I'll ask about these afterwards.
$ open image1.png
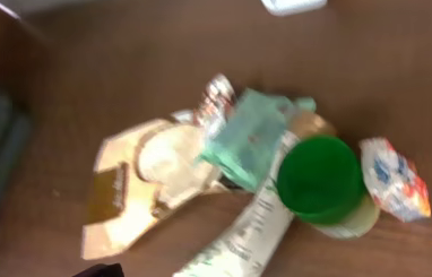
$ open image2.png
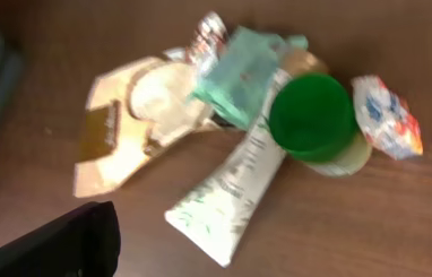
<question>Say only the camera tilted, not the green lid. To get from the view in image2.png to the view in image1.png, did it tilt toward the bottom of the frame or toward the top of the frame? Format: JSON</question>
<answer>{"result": "toward the top of the frame"}</answer>
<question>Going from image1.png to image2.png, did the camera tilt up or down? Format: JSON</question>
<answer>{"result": "down"}</answer>
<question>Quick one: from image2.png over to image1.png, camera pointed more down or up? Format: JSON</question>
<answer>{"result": "up"}</answer>
